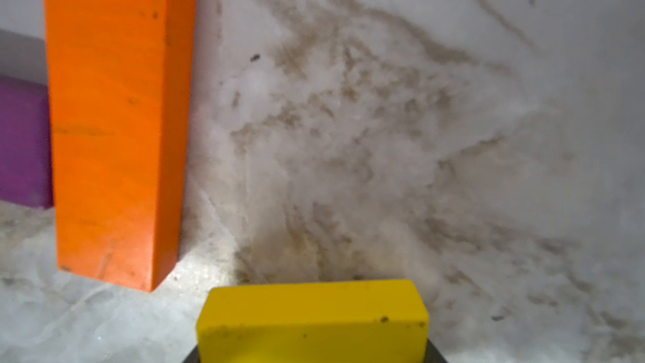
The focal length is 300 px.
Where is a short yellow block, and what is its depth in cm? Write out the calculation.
Position in the image: (325, 344)
Edge pixels: (199, 349), (426, 340)
Apparent size = √((426 − 199)² + (349 − 340)²) = 227 px
Physical size ≈ 6.0 cm
Depth = focal length × physical size ÷ apparent size = 300 × 6.0 ÷ 227 = 7.9 cm
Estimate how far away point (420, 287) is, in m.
0.093
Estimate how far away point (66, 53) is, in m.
0.070
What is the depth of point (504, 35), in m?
0.074
